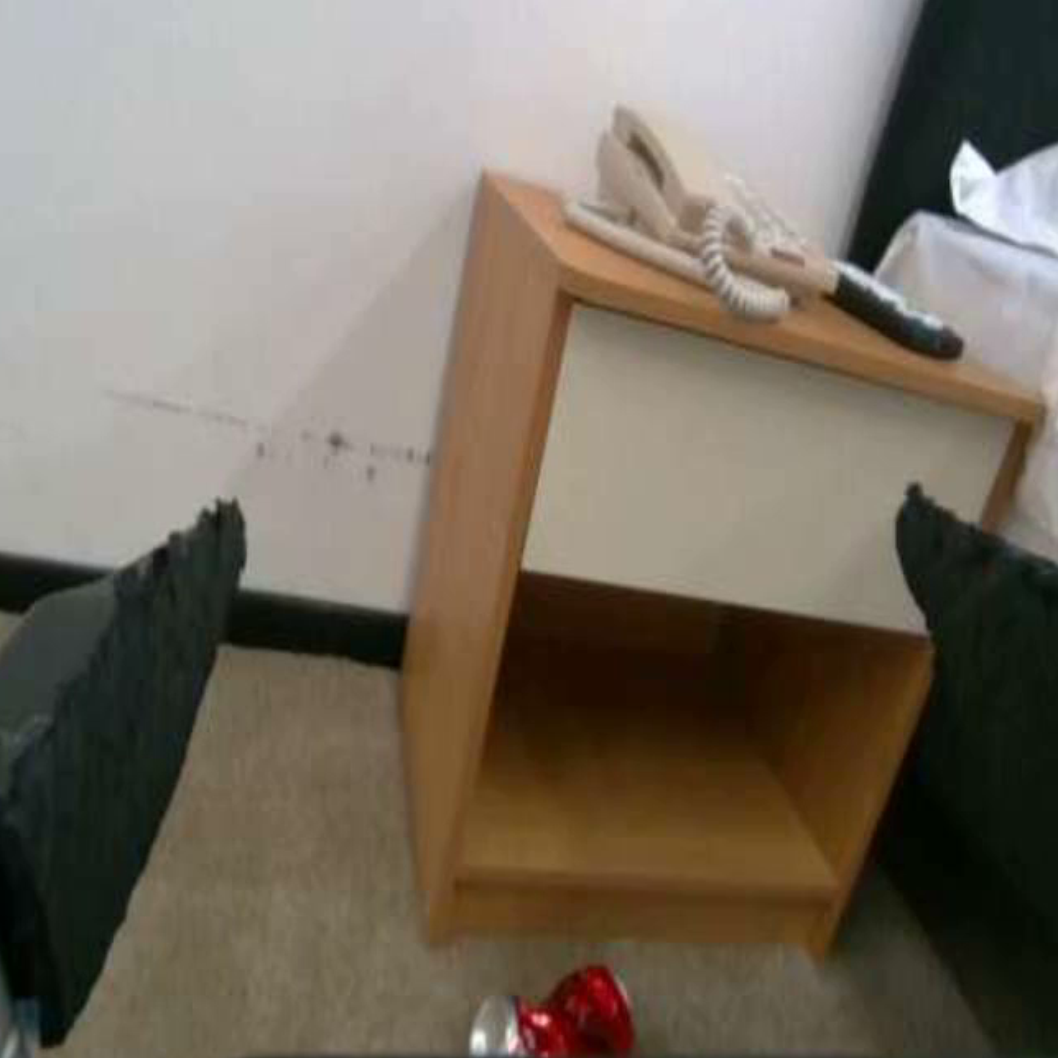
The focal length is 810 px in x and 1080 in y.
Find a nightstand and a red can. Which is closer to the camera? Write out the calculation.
Nightstand: at (670, 652), depth ≈ 97.3 cm
Red can: at (583, 1022), depth ≈ 62.0 cm
Depths: 62.0 < 97.3
Closer: red can
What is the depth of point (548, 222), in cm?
62.1
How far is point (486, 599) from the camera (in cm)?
59.7
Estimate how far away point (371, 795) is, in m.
0.803
